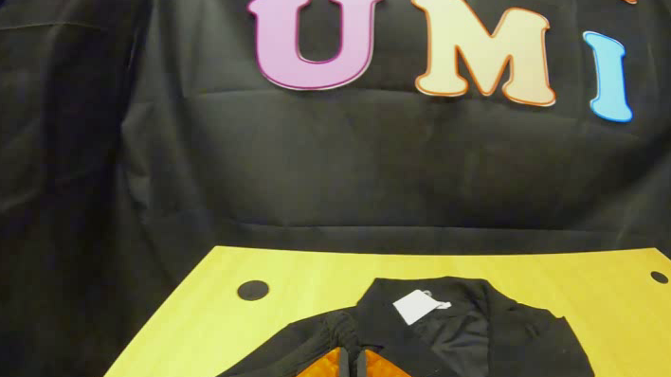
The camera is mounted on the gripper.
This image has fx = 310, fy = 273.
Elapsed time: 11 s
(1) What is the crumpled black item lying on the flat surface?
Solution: A black garment
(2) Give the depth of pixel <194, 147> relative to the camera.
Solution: 71.0 centimetres
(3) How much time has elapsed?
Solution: 11 seconds
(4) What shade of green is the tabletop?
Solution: It's yellow, not green.
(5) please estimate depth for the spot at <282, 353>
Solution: 29.1 centimetres
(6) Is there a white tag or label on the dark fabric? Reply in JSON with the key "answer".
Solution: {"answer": "yes"}
